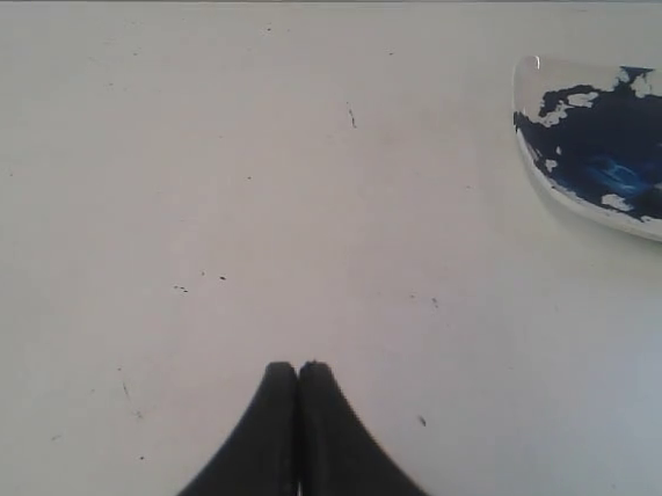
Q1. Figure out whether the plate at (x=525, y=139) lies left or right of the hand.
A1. right

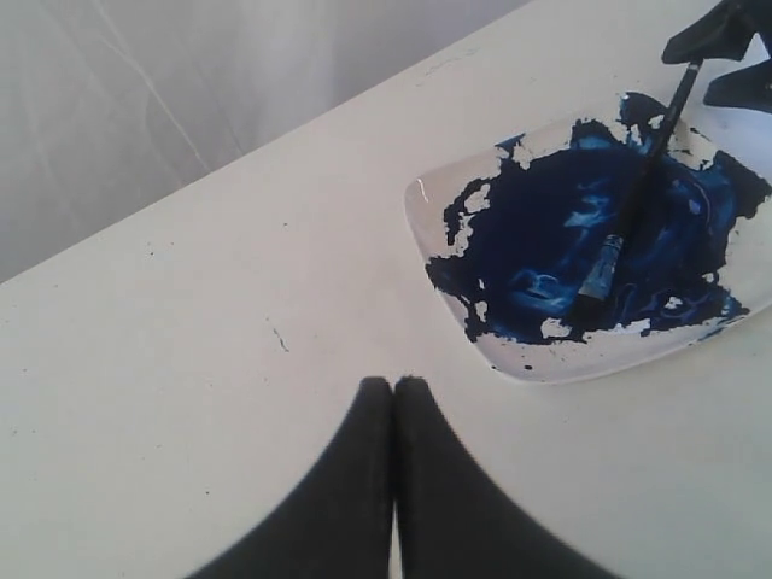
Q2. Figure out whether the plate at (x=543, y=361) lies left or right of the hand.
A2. right

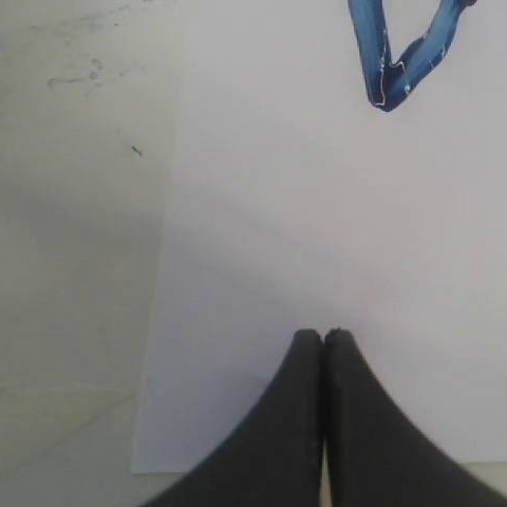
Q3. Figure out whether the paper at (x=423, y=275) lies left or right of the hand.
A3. right

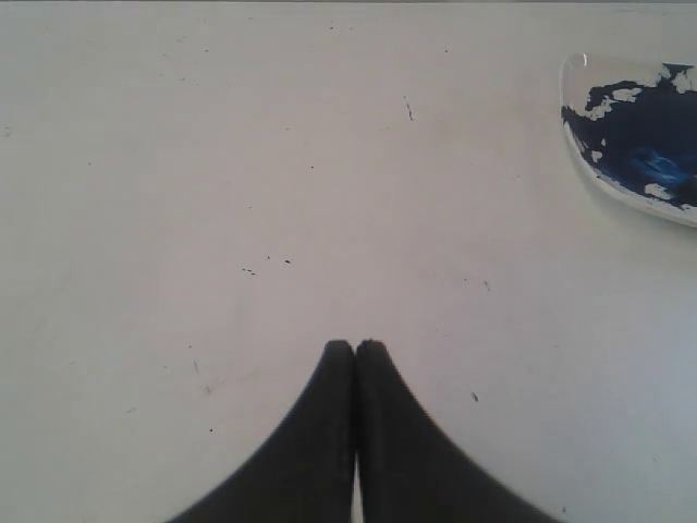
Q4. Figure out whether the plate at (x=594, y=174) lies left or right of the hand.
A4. right

